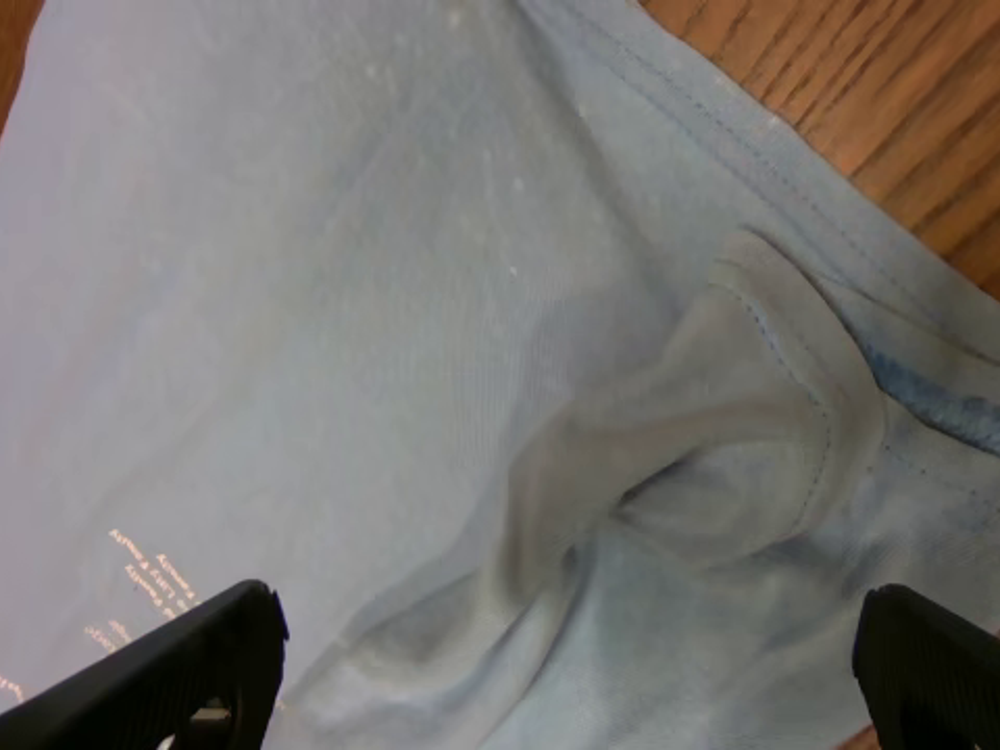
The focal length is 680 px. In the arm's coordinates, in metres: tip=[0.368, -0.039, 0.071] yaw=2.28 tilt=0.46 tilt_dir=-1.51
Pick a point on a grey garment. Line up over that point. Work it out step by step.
Grey garment: at (355, 217)
Spot straight below the gripper: (688, 469)
Gap right in the picture ≈ -0.101 m
Gap up in the picture ≈ 0.064 m
Picture right, in the arm's axes = (cos(yaw), sin(yaw)) = (cos(2.28), sin(2.28)) = (-0.651, 0.759)
Picture up, in the arm's axes = (-sin(yaw), cos(yaw)) = (-0.759, -0.651)
Move = gap right * picture right + gap up * picture up = -0.101 * (-0.651, 0.759) + 0.064 * (-0.759, -0.651) = (0.017, -0.118) m
New position = tip + move = (0.368, -0.039) + (0.017, -0.118) = (0.385, -0.157) m
Distance to move = sqrt(0.017^2 + (-0.118)^2) = 0.119 m
Lined up already (within 0.02 m)? 0.119 >= 0.02, so no
